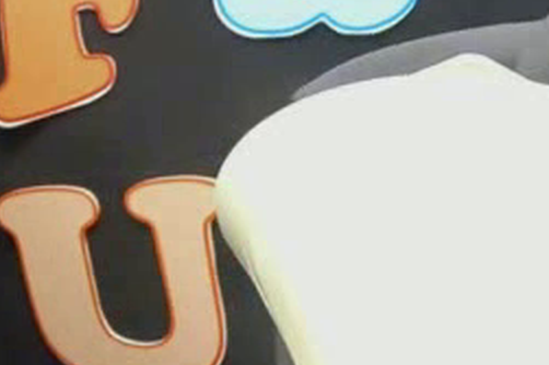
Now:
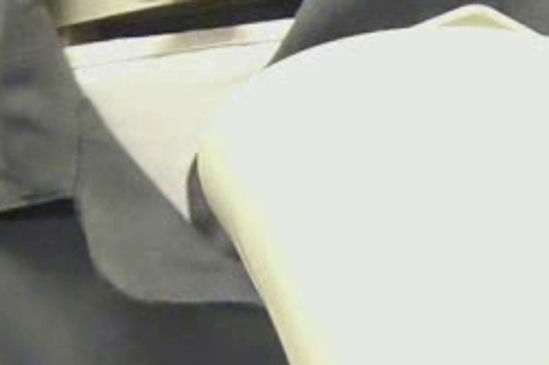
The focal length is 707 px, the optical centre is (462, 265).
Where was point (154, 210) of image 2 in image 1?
out of view
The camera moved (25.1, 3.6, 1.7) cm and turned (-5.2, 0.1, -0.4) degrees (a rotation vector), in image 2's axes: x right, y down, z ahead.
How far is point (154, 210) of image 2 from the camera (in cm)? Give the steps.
Same point in image 1: out of view, so can't triangulate
Depth by eye: about 23.5 cm
